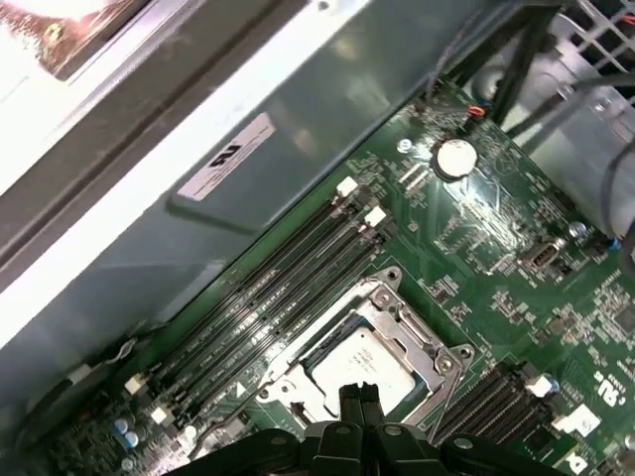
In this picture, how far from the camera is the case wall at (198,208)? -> 4.6 inches.
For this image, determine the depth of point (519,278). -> 8.1 inches.
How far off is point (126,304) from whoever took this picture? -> 5.9 inches.
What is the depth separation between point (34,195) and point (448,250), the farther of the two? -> 5.7 inches.
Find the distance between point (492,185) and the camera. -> 8.2 inches.
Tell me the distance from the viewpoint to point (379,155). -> 8.3 inches.
